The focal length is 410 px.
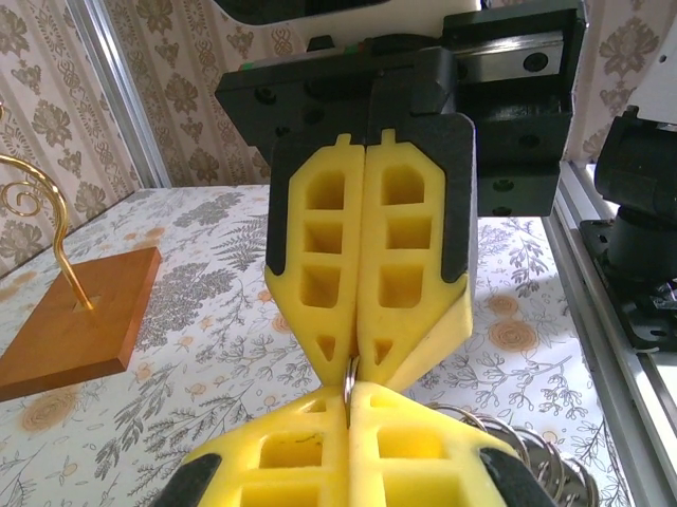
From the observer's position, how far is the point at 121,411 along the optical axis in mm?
336

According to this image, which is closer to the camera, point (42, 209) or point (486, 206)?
point (486, 206)

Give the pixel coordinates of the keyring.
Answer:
[349, 378]

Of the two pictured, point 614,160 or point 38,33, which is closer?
point 614,160

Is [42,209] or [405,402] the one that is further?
[42,209]

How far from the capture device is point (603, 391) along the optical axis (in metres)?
0.297

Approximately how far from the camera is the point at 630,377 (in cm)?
29.8

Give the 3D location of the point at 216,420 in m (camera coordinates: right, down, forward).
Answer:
(-0.097, 0.129, 0.315)

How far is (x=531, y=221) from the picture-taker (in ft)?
1.659

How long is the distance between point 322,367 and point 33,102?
2.443 feet

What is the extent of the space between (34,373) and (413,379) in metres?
0.402

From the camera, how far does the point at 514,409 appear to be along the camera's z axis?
0.290 metres

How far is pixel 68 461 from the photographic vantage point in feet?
0.992

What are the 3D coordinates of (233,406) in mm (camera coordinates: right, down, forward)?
(-87, 121, 326)

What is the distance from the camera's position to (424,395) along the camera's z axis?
310mm

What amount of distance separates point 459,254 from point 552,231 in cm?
45.0

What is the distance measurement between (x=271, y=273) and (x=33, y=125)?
71.1 centimetres

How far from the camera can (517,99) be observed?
12.1 centimetres
